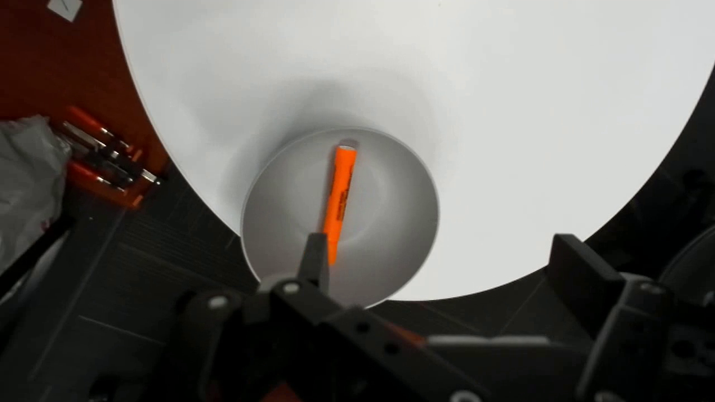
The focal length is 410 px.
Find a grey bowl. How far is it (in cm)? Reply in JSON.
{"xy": [388, 233], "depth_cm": 40.5}
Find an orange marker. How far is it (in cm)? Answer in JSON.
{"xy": [346, 152], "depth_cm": 35.0}
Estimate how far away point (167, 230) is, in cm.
117.1
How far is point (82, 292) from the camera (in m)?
1.187
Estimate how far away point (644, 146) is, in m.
0.476
